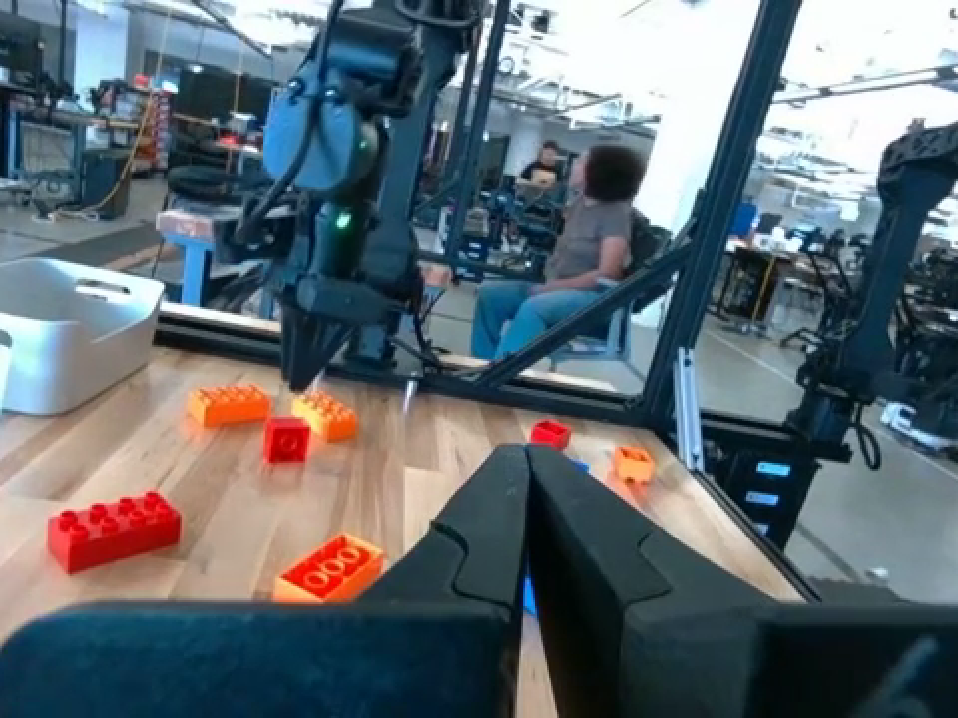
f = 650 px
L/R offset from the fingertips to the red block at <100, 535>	left: 9 inches
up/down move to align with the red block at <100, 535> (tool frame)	down: 6 inches
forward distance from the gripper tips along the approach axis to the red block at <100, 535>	8 inches
